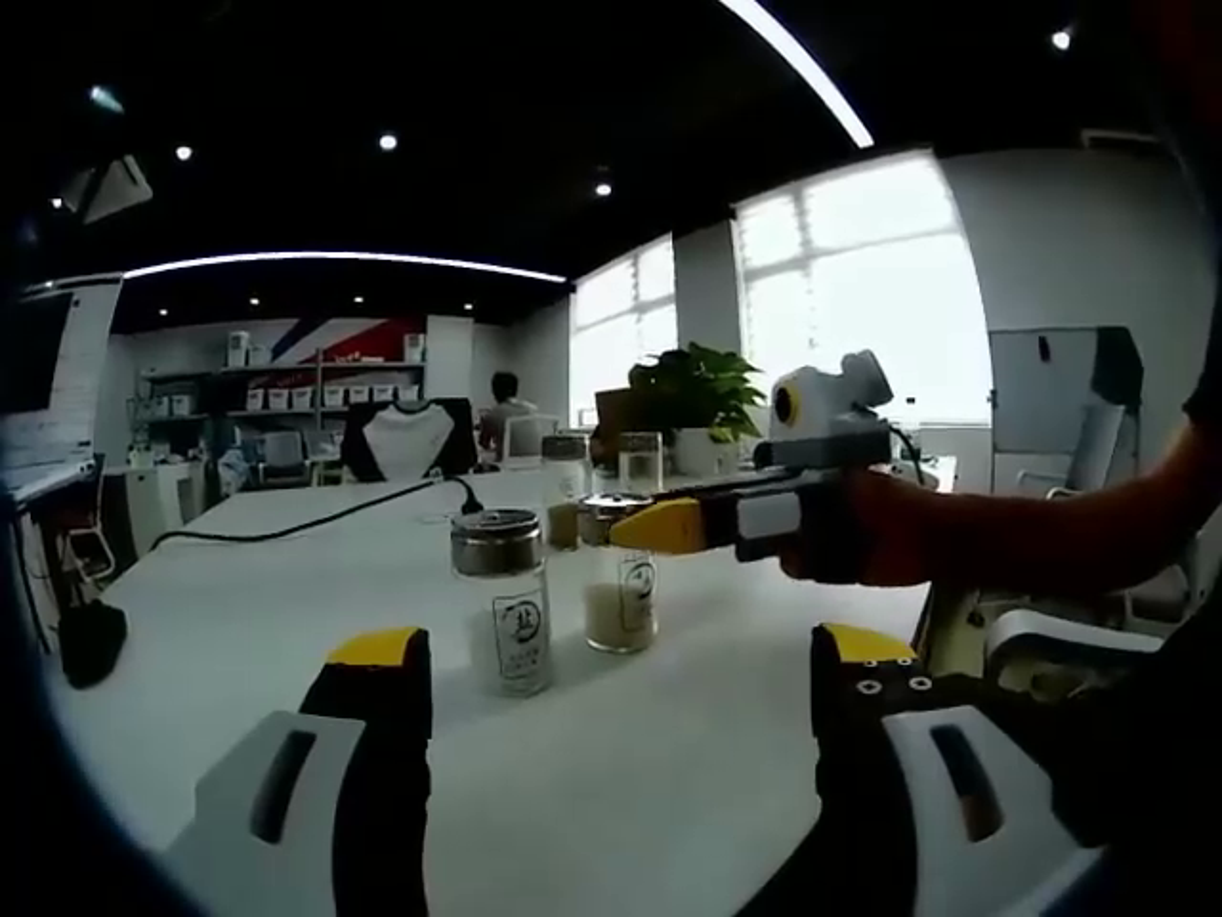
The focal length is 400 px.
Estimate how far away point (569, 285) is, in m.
4.463
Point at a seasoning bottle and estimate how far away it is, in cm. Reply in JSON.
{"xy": [493, 543], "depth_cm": 16.4}
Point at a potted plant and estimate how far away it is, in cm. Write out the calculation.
Pixel: (694, 392)
Edges: (660, 356), (735, 443)
Size in pixels = sqrt((735 - 660)^2 + (443 - 356)^2) = 115 px
True size: about 32.2 cm
Depth = focal length * true size / size in pixels = 400 * 32.2 / 115 = 112.0 cm
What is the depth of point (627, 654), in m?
0.214
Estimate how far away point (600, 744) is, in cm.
13.6
